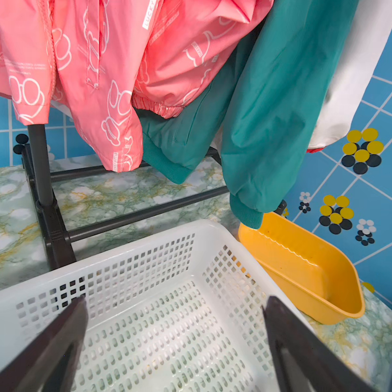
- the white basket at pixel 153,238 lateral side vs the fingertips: left
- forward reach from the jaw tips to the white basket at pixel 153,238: 8 inches
